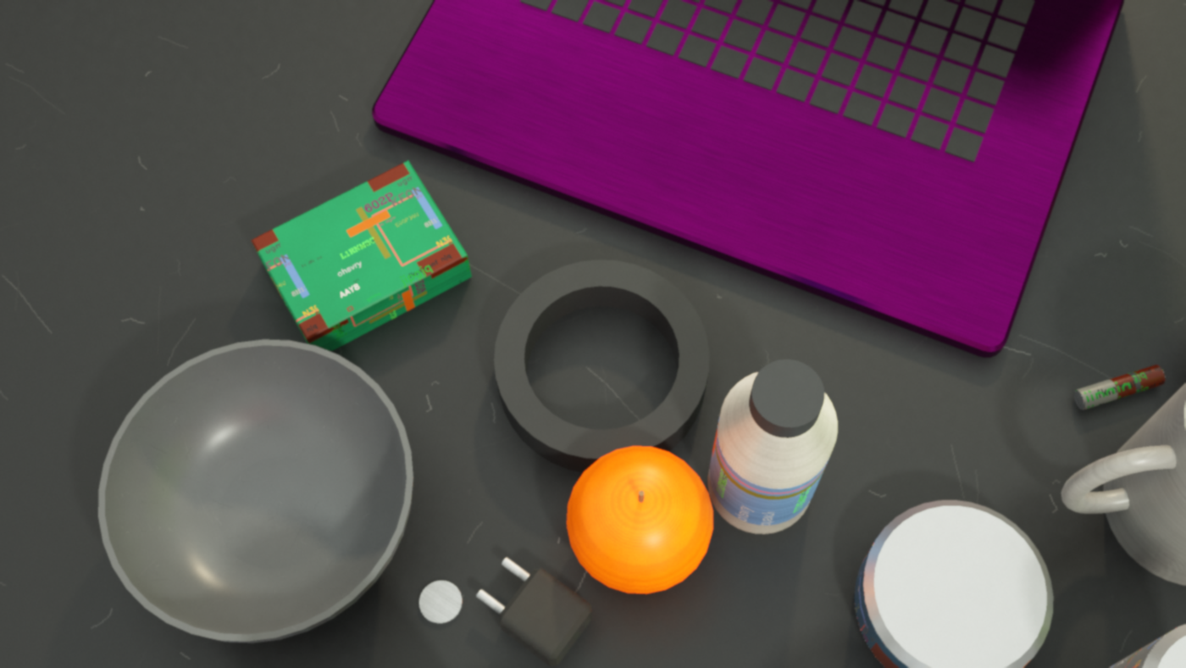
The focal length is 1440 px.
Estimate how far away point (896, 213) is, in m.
0.749
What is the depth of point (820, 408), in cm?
59.0
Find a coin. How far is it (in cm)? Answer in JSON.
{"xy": [440, 602], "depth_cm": 68.1}
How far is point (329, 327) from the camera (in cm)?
71.1
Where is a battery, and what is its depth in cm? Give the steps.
Location: (1119, 386)
Edge pixels: (1075, 401), (1163, 373)
Size in pixels = √((1163 - 1075)² + (401 - 373)²) = 92 px
Actual size ≈ 4.7 cm
Depth = focal length · actual size / size in pixels = 1440 · 4.7 / 92 = 73.6 cm
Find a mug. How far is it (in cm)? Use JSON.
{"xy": [1143, 496], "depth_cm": 65.0}
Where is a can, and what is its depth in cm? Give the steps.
Location: (953, 590)
Edge pixels: (856, 584), (1050, 584)
Size in pixels = 1050 - 856 = 194 px
Actual size ≈ 8.7 cm
Depth = focal length · actual size / size in pixels = 1440 · 8.7 / 194 = 64.6 cm
